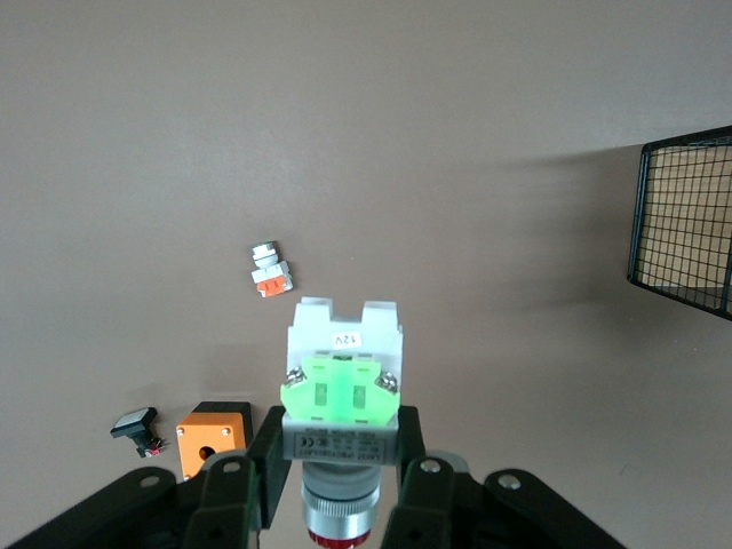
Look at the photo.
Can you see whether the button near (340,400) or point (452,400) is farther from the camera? point (452,400)
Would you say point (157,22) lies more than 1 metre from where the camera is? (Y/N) N
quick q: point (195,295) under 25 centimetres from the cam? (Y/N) N
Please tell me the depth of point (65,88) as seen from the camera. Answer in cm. roughly 52.1 centimetres
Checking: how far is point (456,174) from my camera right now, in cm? roughly 50.6 centimetres
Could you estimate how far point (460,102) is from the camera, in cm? roughly 49.1 centimetres
